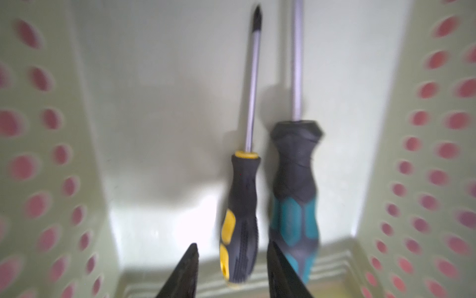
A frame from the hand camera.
<question>Report the distance the screwdriver near column 296, row 135 lies ahead of the fingertips along the gripper's heading.</question>
<answer>1.1 inches</answer>
<question>Operator question: how far should I jog the arm left/right and up/down to center on the screwdriver near column 296, row 135?</question>
<answer>right by 1.4 inches and up by 2.1 inches</answer>
